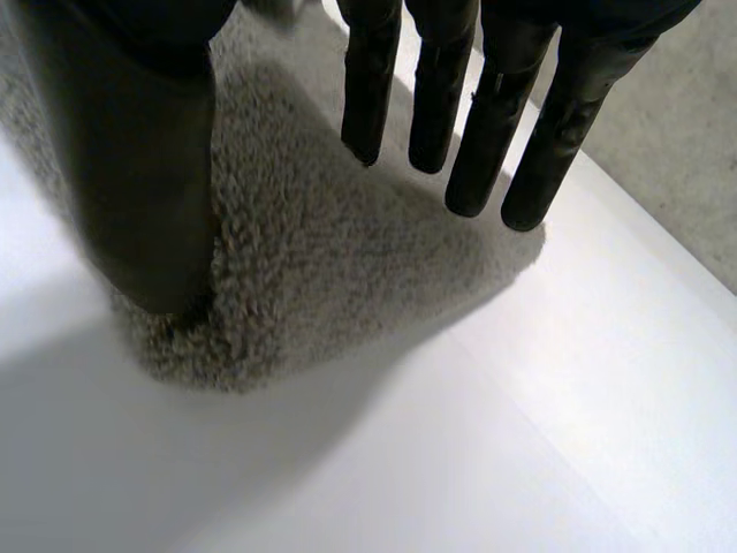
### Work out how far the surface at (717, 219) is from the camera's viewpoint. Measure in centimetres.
57.6 centimetres

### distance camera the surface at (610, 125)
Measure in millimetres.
609 millimetres

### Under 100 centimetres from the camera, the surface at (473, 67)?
Yes

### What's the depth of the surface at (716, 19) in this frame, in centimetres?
51.8 centimetres

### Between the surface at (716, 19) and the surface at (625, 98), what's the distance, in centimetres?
11.4 centimetres

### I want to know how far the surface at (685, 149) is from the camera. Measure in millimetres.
571 millimetres

